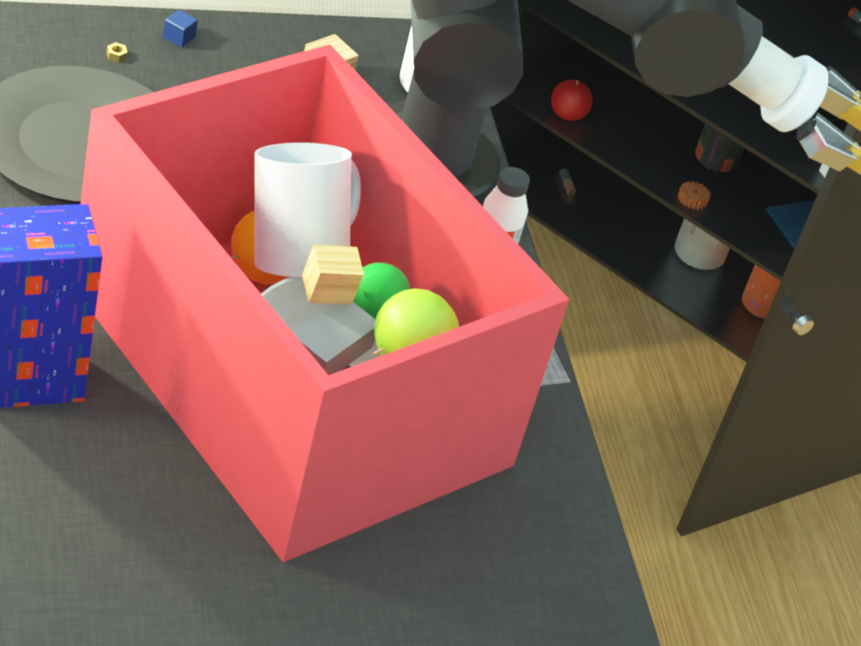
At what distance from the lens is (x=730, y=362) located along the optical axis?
3.349 meters

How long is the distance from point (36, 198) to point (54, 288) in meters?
0.317

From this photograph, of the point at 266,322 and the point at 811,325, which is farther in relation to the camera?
the point at 811,325

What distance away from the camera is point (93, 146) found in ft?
6.589

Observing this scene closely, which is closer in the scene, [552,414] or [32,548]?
[32,548]

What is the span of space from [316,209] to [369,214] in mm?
120

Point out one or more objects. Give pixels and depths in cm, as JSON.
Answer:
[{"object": "block", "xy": [332, 274], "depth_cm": 195.0}, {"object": "cube", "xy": [180, 28], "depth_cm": 241.7}]

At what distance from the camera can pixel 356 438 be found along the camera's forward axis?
188.0cm

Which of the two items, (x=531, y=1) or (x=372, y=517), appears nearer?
(x=372, y=517)

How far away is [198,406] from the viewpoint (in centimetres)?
199.3

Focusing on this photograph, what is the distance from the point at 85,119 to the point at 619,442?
1.142 meters

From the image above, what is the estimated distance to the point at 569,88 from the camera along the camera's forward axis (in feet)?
11.030

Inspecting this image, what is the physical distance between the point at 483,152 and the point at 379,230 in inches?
10.35

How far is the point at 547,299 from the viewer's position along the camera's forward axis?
1.929 m

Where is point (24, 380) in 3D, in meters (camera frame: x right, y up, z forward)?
(-0.364, -0.051, 1.993)

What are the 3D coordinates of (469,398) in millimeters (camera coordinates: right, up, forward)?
(34, -66, 1948)

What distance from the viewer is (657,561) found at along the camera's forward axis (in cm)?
303.4

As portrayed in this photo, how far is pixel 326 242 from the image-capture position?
2039 mm
